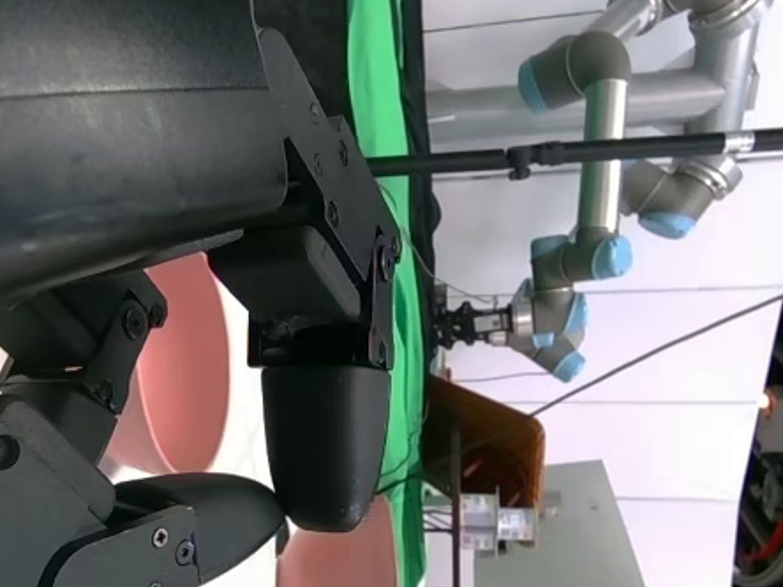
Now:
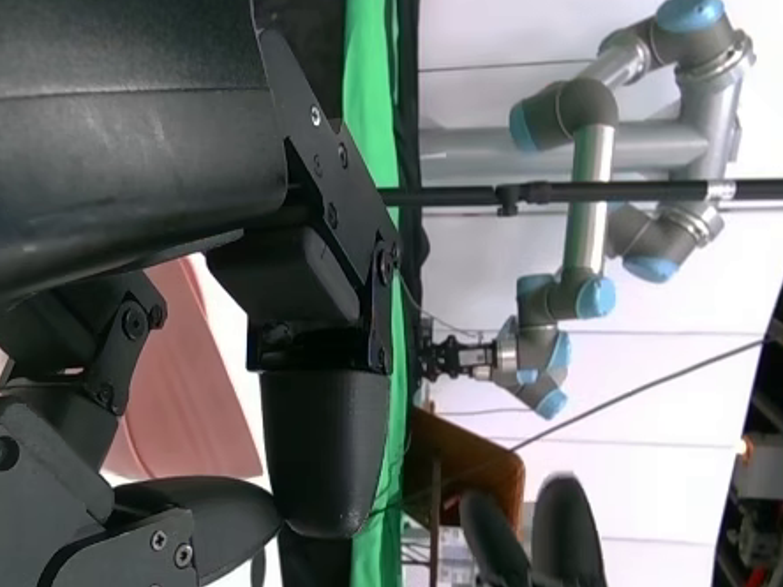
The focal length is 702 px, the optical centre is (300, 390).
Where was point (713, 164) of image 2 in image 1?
[730, 114]
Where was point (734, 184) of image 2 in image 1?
[753, 135]
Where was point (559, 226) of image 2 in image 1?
[573, 185]
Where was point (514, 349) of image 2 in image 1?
[529, 313]
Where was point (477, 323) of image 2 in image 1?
[491, 288]
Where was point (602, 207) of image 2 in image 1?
[616, 163]
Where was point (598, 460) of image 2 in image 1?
[618, 422]
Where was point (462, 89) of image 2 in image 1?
[469, 48]
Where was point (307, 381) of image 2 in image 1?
moved
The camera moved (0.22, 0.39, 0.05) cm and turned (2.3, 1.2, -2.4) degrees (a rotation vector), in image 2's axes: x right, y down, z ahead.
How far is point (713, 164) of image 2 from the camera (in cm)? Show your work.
In image 1: (730, 114)
Lens distortion: small
With the camera's turn undone = (730, 114) rotated by (-2.3, -1.2, 2.4) degrees = (714, 167)
Parallax in y = 167 - 164 = 3 px, too small to triangulate
Estimated depth ≈ 162.0 cm
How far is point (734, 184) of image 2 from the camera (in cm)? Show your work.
In image 1: (753, 135)
Lens distortion: small
With the camera's turn undone = (753, 135) rotated by (-2.3, -1.2, 2.4) degrees = (736, 188)
Parallax in y = 188 - 184 = 4 px, too small to triangulate
Estimated depth ≈ 81.8 cm
